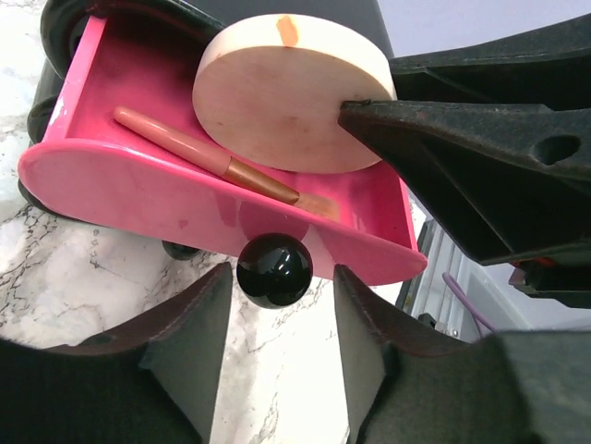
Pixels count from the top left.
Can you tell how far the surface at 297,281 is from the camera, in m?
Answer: Roughly 0.139 m.
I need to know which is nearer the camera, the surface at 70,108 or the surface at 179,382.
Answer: It's the surface at 179,382.
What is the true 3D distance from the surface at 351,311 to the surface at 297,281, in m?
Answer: About 0.043 m apart.
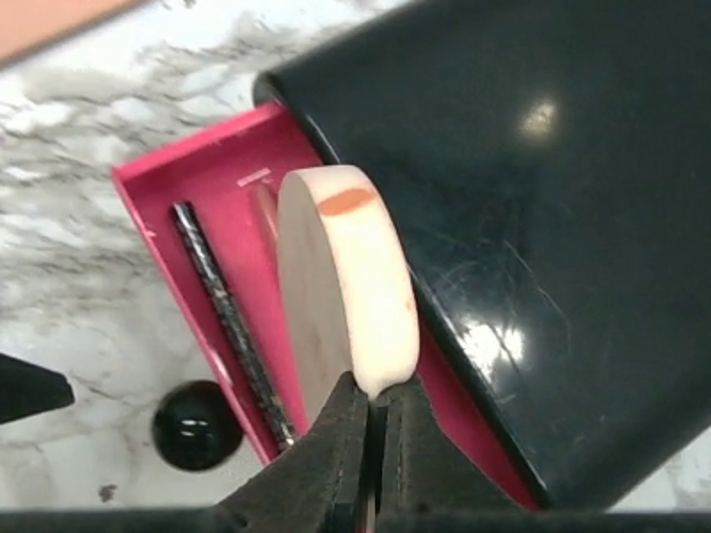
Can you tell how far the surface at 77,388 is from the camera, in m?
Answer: Roughly 0.371 m.
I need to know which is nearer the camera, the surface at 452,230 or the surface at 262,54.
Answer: It's the surface at 452,230.
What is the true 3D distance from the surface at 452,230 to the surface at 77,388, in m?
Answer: About 0.241 m apart.
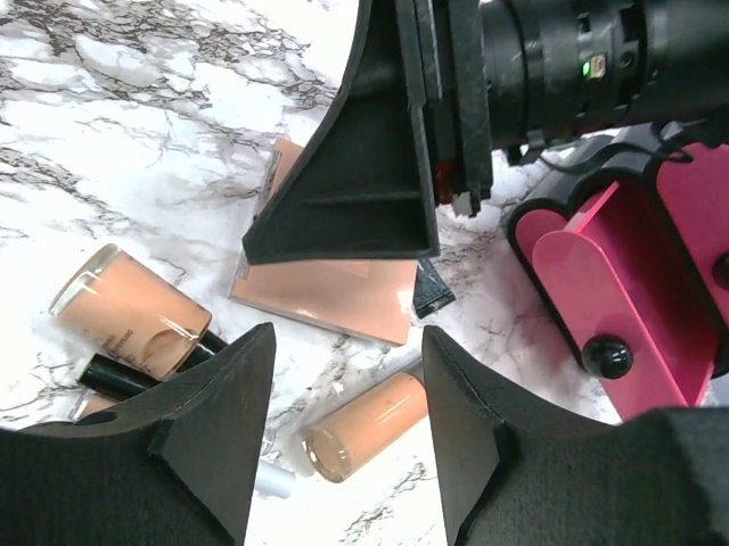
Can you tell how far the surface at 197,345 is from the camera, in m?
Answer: Roughly 0.196 m.
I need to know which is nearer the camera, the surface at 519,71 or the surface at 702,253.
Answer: It's the surface at 519,71.
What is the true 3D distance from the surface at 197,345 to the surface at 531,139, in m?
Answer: About 0.164 m apart.
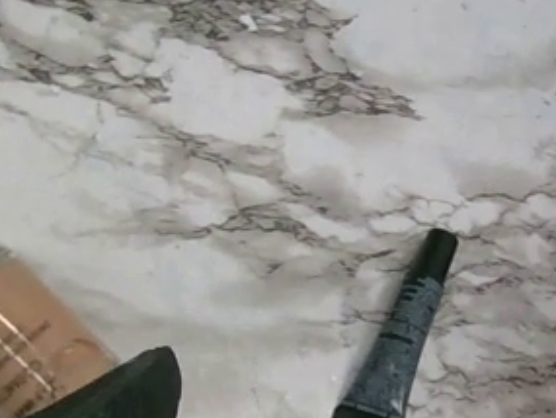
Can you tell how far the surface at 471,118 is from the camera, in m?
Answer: Roughly 0.388 m.
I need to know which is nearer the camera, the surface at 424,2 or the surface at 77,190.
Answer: It's the surface at 77,190.
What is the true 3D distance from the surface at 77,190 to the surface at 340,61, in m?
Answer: About 0.139 m apart.
